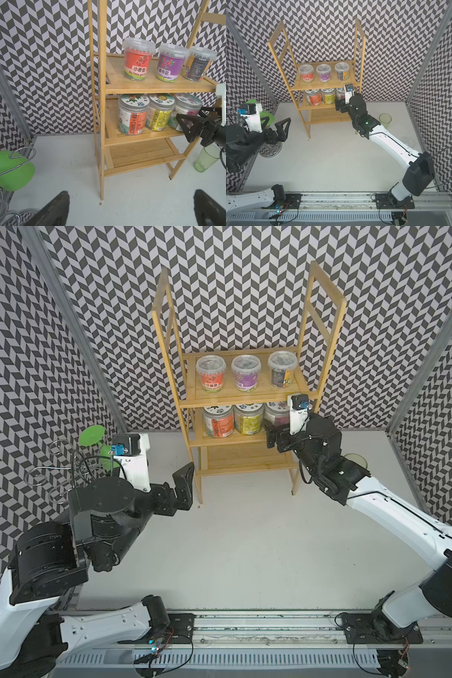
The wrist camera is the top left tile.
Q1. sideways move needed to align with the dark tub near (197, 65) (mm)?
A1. 167 right

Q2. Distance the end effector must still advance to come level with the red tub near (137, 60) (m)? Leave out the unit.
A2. 0.209

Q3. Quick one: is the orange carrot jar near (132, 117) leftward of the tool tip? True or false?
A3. False.

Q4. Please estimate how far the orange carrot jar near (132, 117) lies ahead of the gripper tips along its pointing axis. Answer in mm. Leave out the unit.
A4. 220

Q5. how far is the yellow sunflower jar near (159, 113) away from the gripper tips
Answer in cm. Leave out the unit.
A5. 27.2

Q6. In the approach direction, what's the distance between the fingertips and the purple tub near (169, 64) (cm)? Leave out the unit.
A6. 22.8

